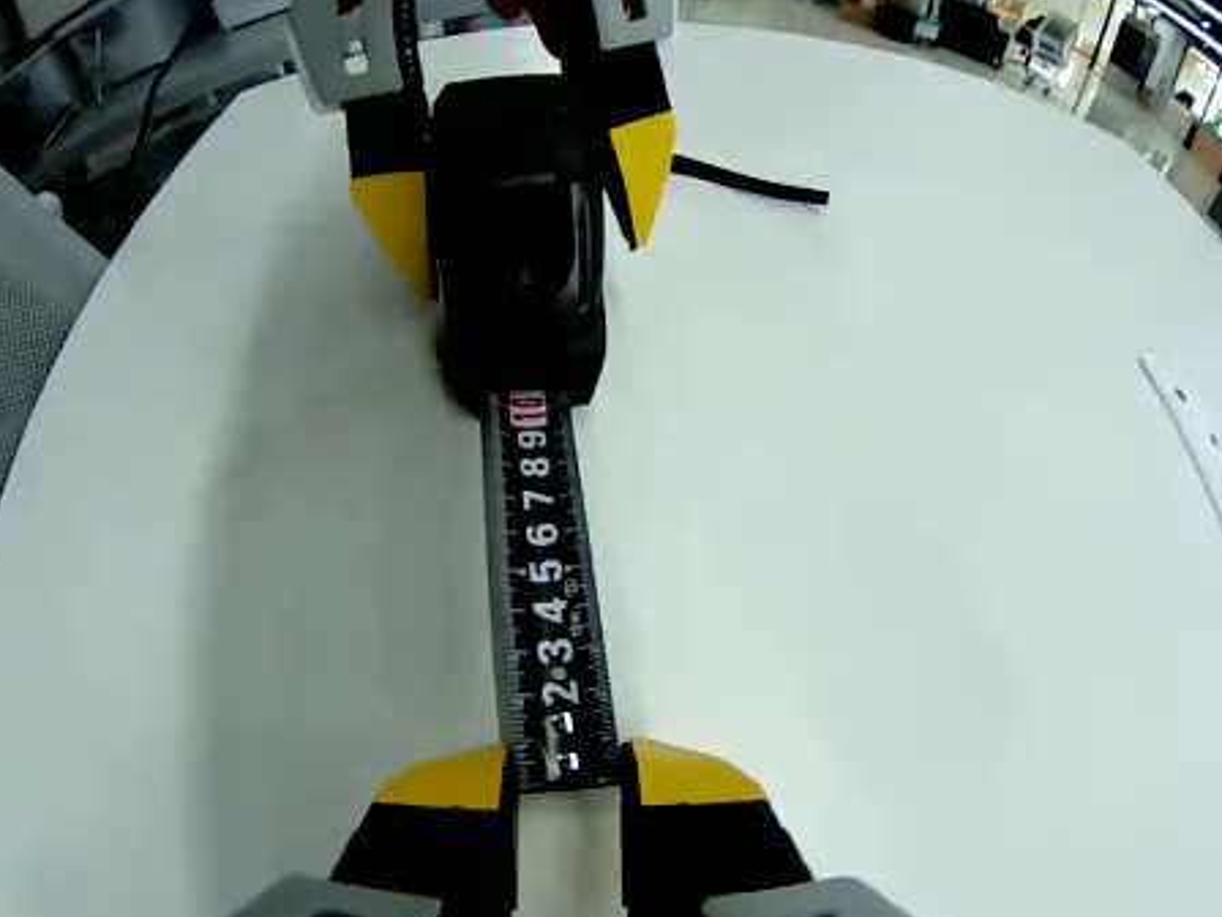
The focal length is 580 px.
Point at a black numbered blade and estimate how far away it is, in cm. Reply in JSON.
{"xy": [552, 680], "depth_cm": 12.0}
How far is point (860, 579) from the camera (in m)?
0.148
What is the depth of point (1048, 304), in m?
0.214
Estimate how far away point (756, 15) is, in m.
2.717
